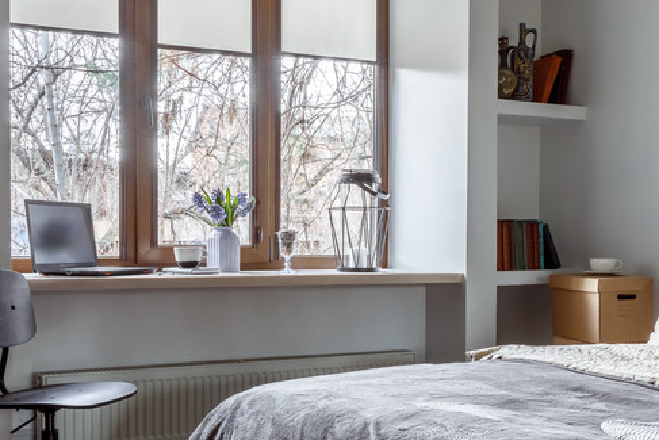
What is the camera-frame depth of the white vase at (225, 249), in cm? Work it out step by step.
Edges: (223, 226), (223, 272)
Real size parallel to the image plane ≈ 19.1 cm
Size in pixels = 272 − 226 = 46 px
Focal length ≈ 880 px
Depth = focal length × real size / size in pixels = 880 × 19.1 / 46 = 365.4 cm
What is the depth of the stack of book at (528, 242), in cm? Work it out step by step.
Edges: (496, 264), (561, 264)
Real size parallel to the image plane ≈ 30.0 cm
Size in pixels = 561 − 496 = 65 px
Depth = focal length × real size / size in pixels = 880 × 30.0 / 65 = 406.2 cm
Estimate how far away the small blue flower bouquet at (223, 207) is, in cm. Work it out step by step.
Edges: (192, 205), (255, 205)
Real size parallel to the image plane ≈ 26.7 cm
Size in pixels = 255 − 192 = 63 px
Depth = focal length × real size / size in pixels = 880 × 26.7 / 63 = 373.0 cm
